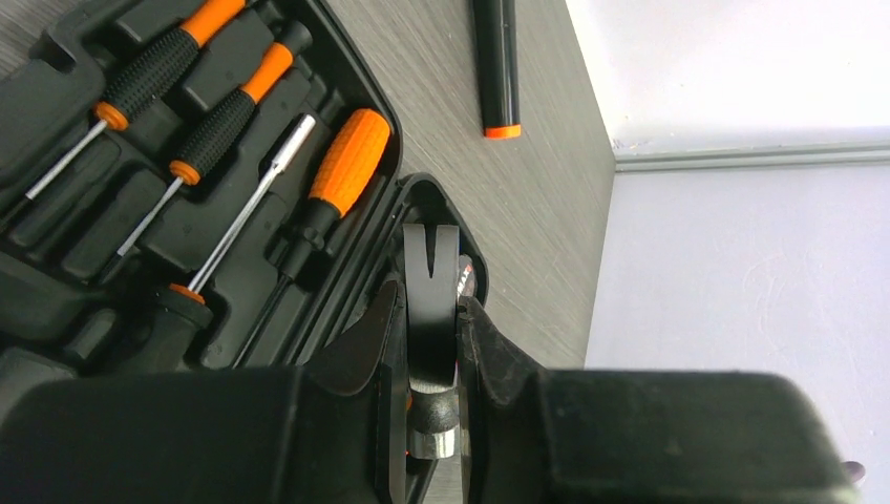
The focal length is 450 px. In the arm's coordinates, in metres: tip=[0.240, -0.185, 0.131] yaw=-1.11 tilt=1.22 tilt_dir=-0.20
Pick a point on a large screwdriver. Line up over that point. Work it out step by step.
Large screwdriver: at (224, 123)
Spot straight below the gripper: (251, 291)
Offset right in the picture ≈ -0.009 m
Offset up in the picture ≈ 0.072 m
Picture right, in the arm's axes = (cos(yaw), sin(yaw)) = (cos(-1.11), sin(-1.11)) = (0.445, -0.896)
Picture up, in the arm's axes = (-sin(yaw), cos(yaw)) = (0.896, 0.445)
Move = offset right × picture right + offset up × picture up = -0.009 × (0.445, -0.896) + 0.072 × (0.896, 0.445) = (0.061, 0.040) m
Target = tip + move = (0.240, -0.185) + (0.061, 0.040) = (0.301, -0.145) m
Length of the move = √(0.061² + 0.040²) = 0.073 m
Lined up to begin with (within 0.02 m)? 0.073 ≥ 0.02, so no
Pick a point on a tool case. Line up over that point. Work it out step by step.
Tool case: at (79, 296)
Spot straight below the gripper: (251, 291)
Offset right in the picture ≈ -0.055 m
Offset up in the picture ≈ 0.003 m
Picture right, in the arm's axes = (cos(yaw), sin(yaw)) = (cos(-1.11), sin(-1.11)) = (0.445, -0.896)
Picture up, in the arm's axes = (-sin(yaw), cos(yaw)) = (0.896, 0.445)
Move = offset right × picture right + offset up × picture up = -0.055 × (0.445, -0.896) + 0.003 × (0.896, 0.445) = (-0.022, 0.051) m
Target = tip + move = (0.240, -0.185) + (-0.022, 0.051) = (0.218, -0.134) m
Length of the move = √((-0.022)² + 0.051²) = 0.056 m
Lined up to begin with (within 0.02 m)? 0.056 ≥ 0.02, so no
